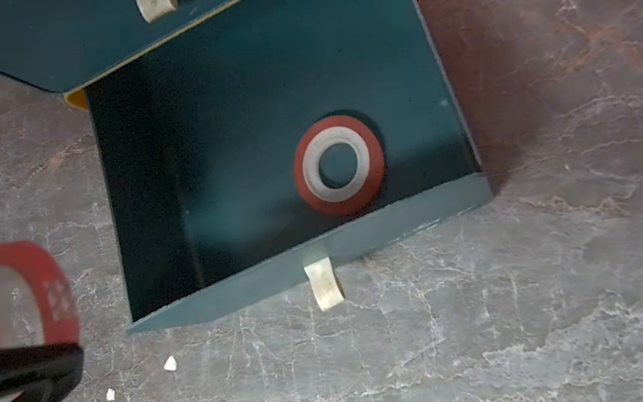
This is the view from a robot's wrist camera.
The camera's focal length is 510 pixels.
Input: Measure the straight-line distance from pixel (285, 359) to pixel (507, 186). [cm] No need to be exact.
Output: 15 cm
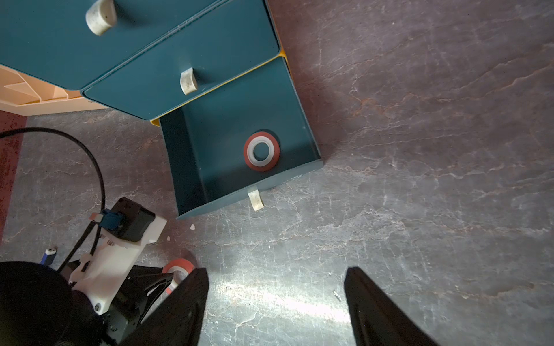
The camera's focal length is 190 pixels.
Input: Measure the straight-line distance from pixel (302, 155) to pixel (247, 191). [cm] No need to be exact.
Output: 9 cm
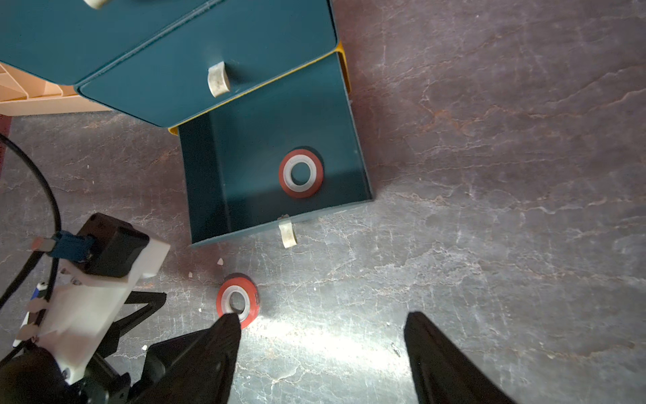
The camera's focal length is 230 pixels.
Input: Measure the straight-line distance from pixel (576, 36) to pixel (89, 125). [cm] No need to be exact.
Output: 65 cm
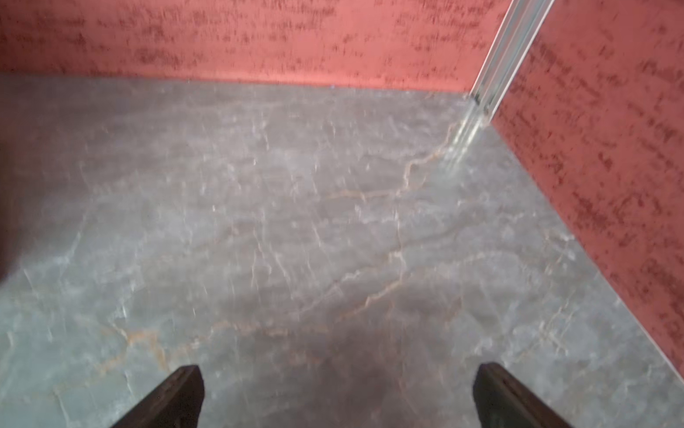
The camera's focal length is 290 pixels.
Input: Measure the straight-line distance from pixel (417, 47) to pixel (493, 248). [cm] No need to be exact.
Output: 29 cm
